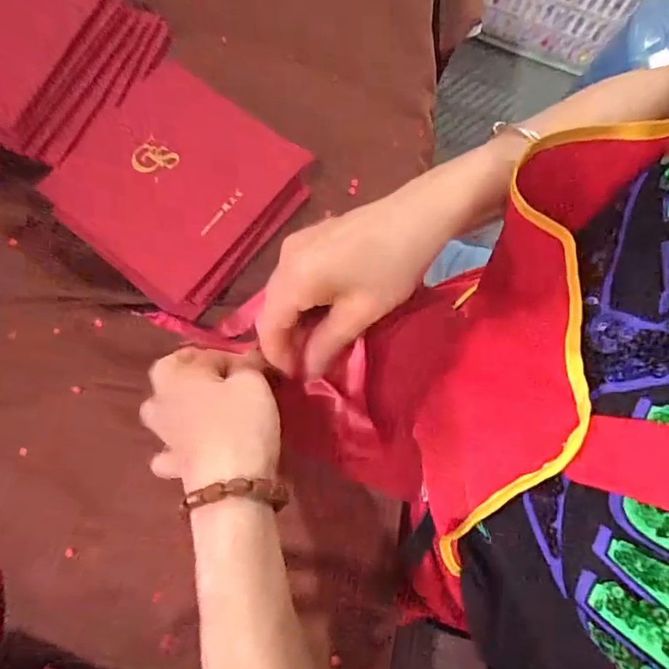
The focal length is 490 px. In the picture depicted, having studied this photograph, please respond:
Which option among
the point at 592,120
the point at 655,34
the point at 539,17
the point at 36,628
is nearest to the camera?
the point at 592,120

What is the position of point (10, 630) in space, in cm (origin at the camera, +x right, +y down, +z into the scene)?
(-20.4, 18.6, 31.1)

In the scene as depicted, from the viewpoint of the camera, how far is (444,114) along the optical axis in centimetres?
102.6

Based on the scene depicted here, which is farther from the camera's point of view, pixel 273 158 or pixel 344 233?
pixel 273 158

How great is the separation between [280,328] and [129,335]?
0.492 feet

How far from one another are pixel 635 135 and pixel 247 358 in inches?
8.71

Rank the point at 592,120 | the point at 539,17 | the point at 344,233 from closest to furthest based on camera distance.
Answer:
1. the point at 344,233
2. the point at 592,120
3. the point at 539,17

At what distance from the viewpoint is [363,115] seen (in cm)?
39.6

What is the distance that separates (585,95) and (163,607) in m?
0.408

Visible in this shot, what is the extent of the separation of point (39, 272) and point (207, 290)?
0.130 m

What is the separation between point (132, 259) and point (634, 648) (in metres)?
0.347

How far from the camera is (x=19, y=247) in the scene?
14.50 inches

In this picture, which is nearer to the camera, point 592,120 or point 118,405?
point 592,120

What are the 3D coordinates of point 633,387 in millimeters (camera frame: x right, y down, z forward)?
(100, 18, 166)

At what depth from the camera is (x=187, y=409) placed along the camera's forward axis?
0.263 meters

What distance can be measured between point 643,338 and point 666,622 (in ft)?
0.288

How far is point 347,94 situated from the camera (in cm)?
40.0

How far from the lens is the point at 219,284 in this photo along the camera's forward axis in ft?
1.158

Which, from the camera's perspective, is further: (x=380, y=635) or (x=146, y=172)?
(x=146, y=172)

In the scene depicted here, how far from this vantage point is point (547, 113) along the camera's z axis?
29.8cm

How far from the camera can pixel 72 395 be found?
0.344 meters

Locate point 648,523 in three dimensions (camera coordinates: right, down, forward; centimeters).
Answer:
(8.9, 5.4, 14.0)

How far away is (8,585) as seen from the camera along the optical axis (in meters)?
0.320
